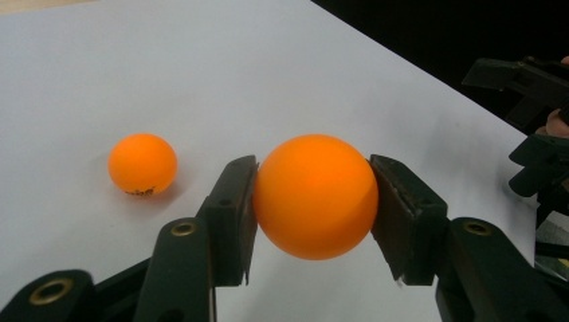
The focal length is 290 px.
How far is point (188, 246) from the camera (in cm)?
6.2
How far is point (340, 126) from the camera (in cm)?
30.0
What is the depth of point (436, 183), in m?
0.291
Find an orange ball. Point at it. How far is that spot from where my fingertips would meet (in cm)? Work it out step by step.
Where the fingertips would meet: pixel (309, 180), depth ≈ 11.4 cm
Orange ball: pixel (317, 191), depth ≈ 7.0 cm
Forward = object depth − fingertip depth = 7.0 − 11.4 = -4.4 cm
Right of the fingertips ≈ -0.2 cm
Down from the fingertips ≈ 0.0 cm
Straight-line distance = √(forward² + right² + down²) = √((-4.4)² + (-0.2)² + 0.0²) = 4.4 cm
